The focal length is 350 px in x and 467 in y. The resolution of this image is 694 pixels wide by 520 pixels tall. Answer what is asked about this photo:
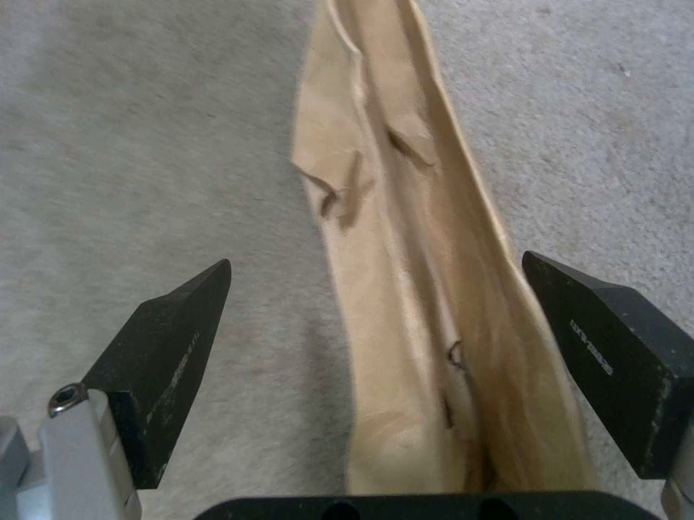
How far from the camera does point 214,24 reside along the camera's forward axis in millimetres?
216

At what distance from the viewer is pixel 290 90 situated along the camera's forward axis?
20.1cm

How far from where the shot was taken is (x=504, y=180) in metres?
0.173

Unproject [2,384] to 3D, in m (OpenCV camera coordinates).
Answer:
(-0.156, 0.042, 0.157)

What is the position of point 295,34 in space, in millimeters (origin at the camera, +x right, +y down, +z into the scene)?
(-33, -103, 213)

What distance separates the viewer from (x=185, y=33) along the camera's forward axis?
214 millimetres

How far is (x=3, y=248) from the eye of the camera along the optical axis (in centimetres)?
17.6

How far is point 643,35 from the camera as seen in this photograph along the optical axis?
0.641ft

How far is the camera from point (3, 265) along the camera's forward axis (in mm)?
173

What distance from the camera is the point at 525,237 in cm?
16.5

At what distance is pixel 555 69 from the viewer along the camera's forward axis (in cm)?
19.2

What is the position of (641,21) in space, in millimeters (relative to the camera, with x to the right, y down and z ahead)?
(165, -102, 197)
